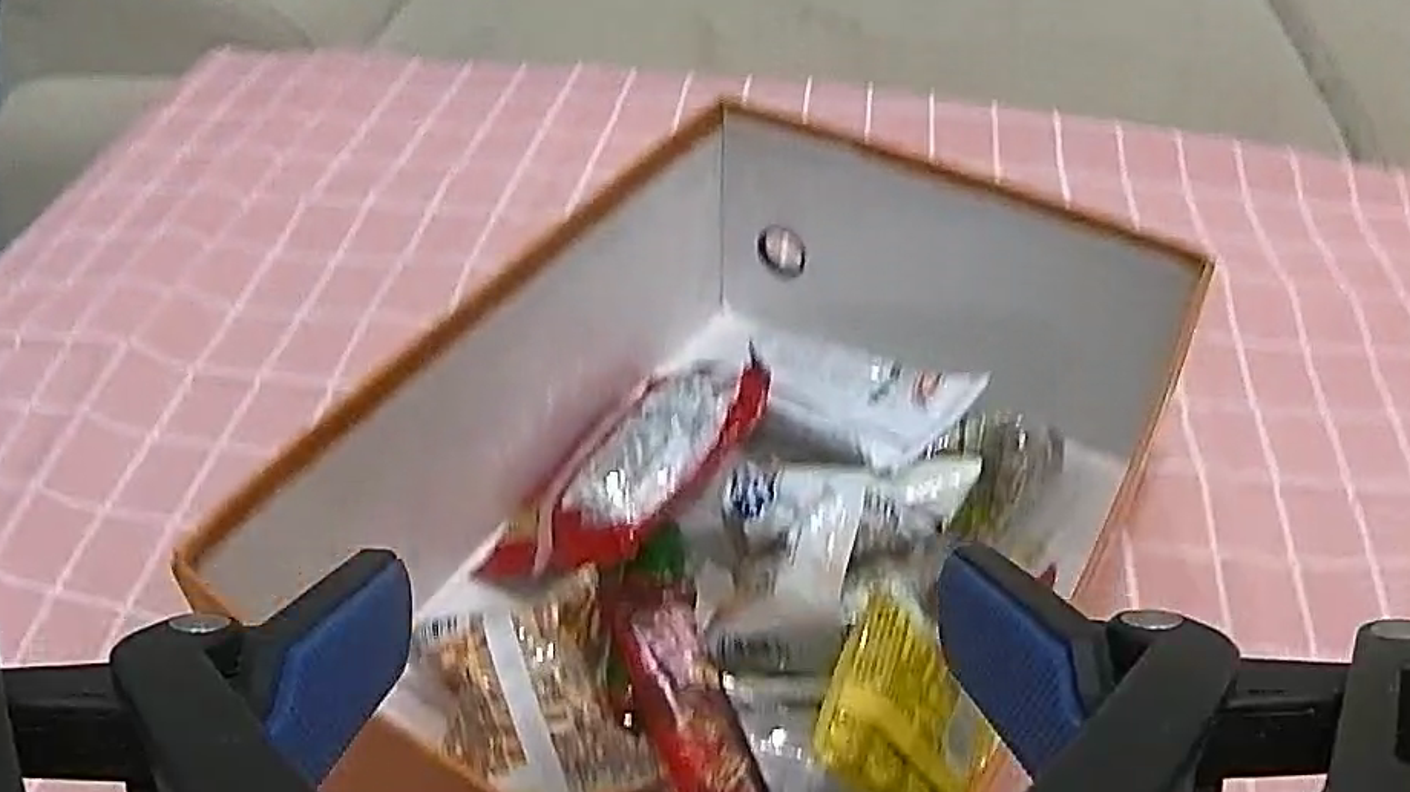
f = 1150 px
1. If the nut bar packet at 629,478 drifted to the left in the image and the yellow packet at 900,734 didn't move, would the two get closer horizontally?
No.
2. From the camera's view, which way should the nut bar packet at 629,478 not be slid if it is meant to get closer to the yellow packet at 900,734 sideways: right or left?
Left.
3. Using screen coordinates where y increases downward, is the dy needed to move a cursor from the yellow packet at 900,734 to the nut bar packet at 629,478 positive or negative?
Negative.
